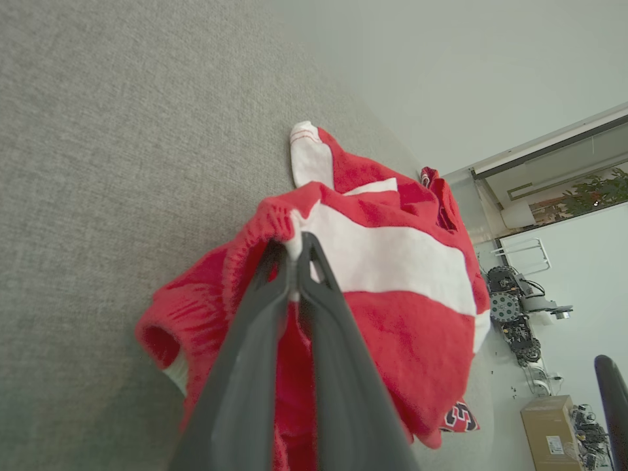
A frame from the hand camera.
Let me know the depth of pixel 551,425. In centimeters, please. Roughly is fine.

205 centimeters

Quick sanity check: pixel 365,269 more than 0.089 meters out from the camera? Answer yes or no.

yes

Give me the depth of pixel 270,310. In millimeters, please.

74 millimeters

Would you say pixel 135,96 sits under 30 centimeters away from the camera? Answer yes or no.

yes

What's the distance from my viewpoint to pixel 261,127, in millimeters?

195 millimeters

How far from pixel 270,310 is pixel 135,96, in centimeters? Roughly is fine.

12 centimeters

